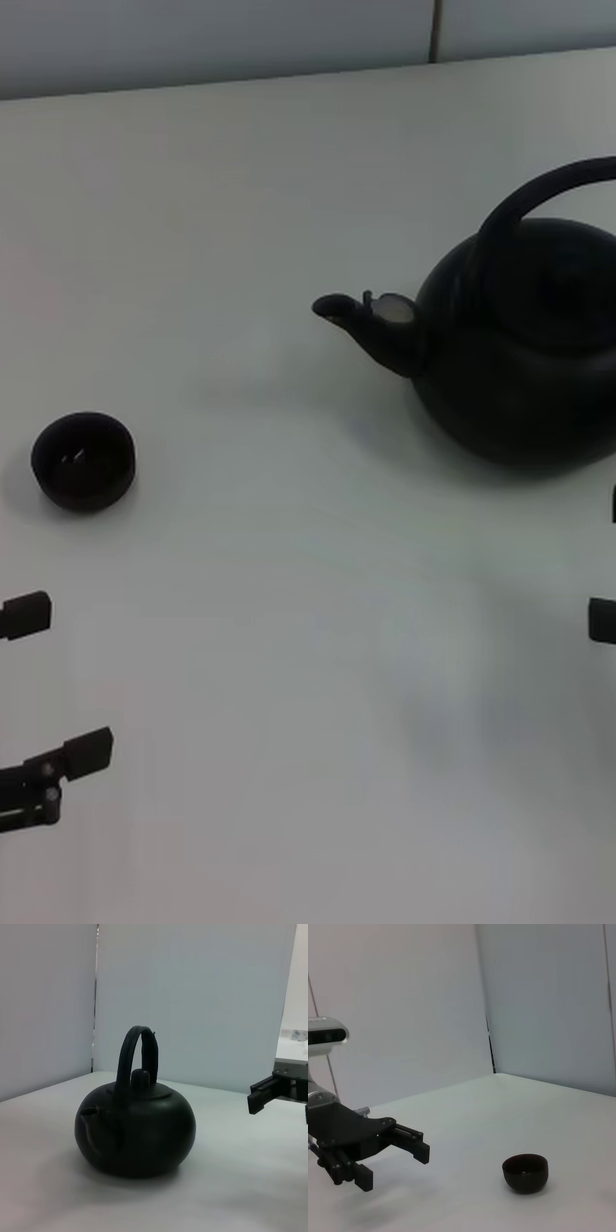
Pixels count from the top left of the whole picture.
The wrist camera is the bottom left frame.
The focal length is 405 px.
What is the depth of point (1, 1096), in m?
0.651
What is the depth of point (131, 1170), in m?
0.407
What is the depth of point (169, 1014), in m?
0.854
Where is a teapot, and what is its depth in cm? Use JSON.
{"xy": [135, 1125], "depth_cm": 39.4}
